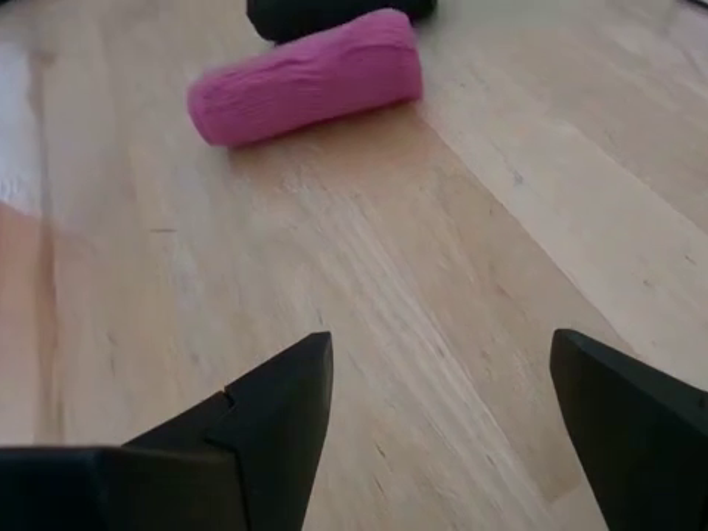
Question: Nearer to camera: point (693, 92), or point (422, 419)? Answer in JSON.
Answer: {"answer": "point (422, 419)"}

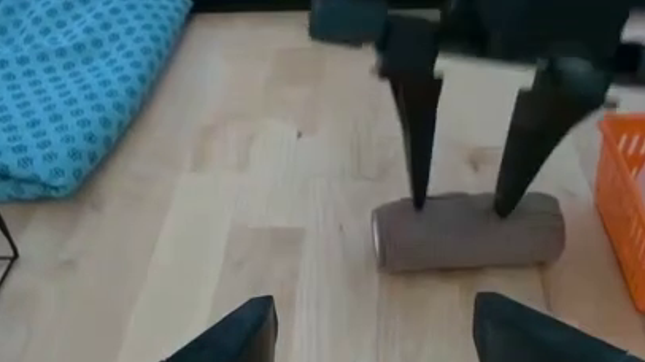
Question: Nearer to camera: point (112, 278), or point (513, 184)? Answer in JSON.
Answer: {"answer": "point (513, 184)"}

